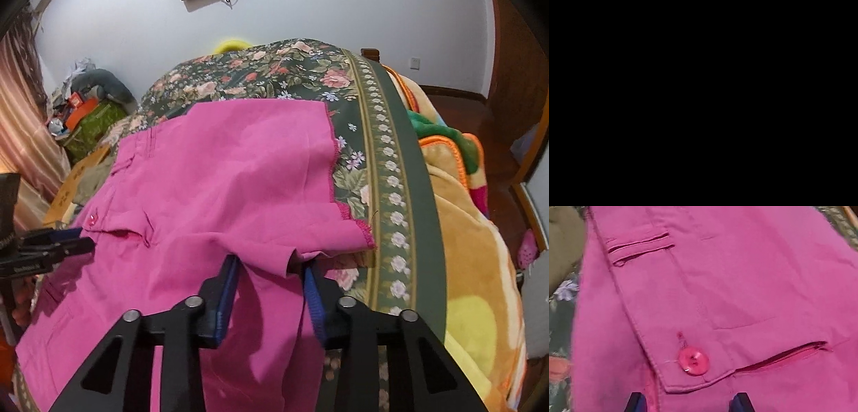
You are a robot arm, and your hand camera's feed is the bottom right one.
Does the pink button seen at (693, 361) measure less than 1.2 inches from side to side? Yep.
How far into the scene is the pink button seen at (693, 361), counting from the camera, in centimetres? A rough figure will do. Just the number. 12
